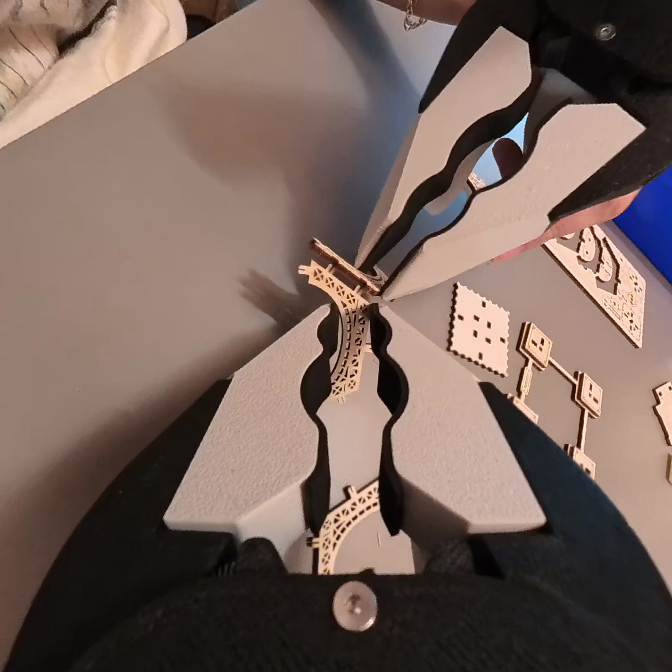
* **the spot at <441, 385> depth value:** 9 centimetres
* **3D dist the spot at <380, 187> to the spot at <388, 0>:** 13 centimetres
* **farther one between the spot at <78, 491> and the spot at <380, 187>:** The spot at <380, 187>
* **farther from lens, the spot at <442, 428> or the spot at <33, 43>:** The spot at <33, 43>
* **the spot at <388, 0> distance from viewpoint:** 24 centimetres
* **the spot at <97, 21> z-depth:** 21 centimetres
